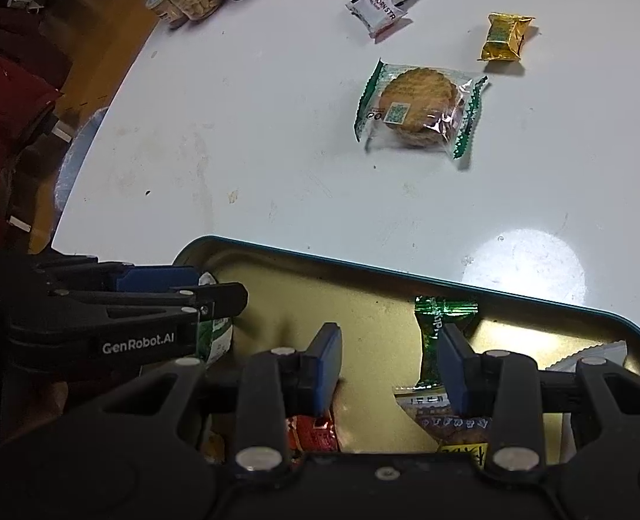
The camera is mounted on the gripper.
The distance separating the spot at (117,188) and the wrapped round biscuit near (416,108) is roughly 0.372 m.
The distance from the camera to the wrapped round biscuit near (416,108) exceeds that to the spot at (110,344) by 0.108 m.
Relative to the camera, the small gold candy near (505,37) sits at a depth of 0.240 m.
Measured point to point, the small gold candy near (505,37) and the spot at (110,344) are 0.280 m apart.
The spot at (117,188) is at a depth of 0.474 m.
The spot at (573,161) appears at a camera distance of 0.213 m.
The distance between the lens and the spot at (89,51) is 1.894 m.
